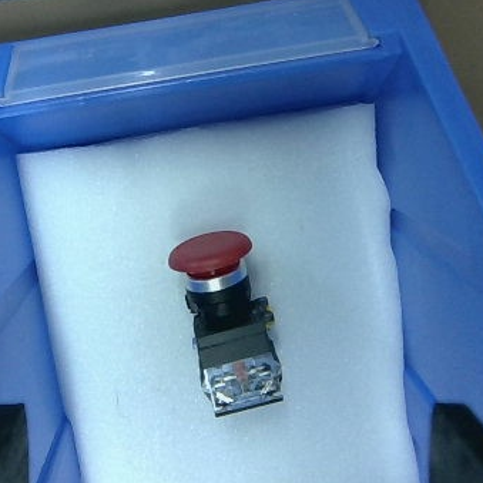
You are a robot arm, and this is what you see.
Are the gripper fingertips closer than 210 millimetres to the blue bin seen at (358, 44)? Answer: yep
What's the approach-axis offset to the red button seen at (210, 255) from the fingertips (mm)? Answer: 126 millimetres
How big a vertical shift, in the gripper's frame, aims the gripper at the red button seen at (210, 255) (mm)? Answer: 10 millimetres up
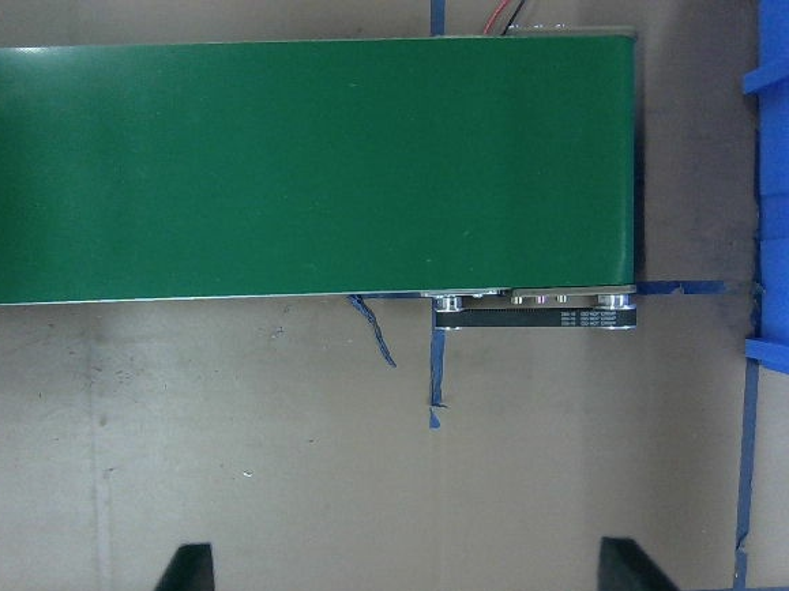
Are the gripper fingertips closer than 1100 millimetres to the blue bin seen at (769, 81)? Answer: yep
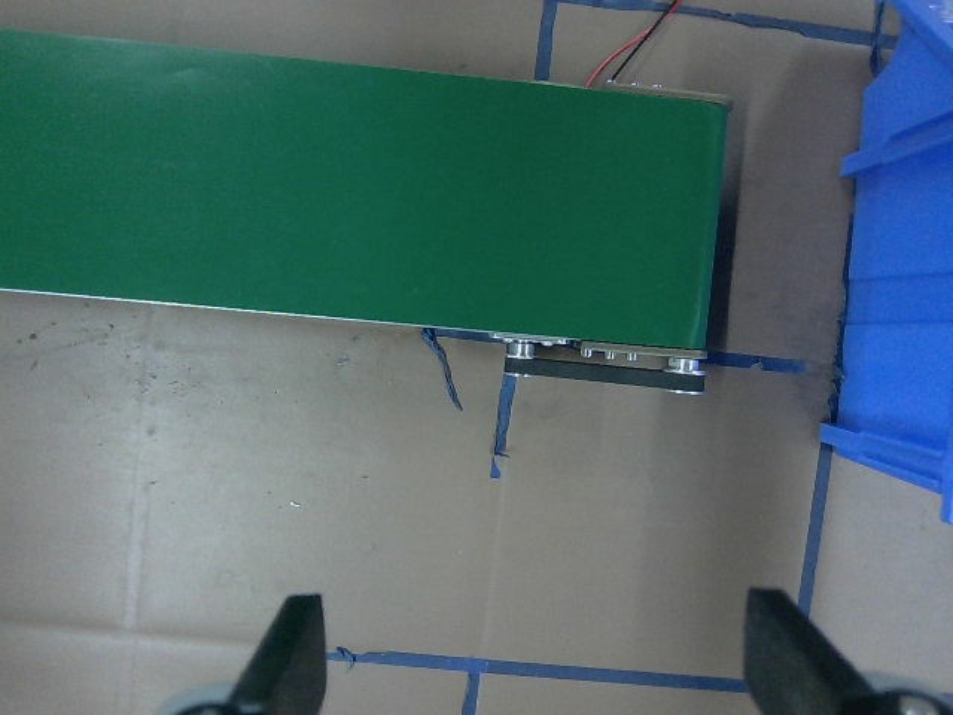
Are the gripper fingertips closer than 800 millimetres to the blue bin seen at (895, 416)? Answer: yep
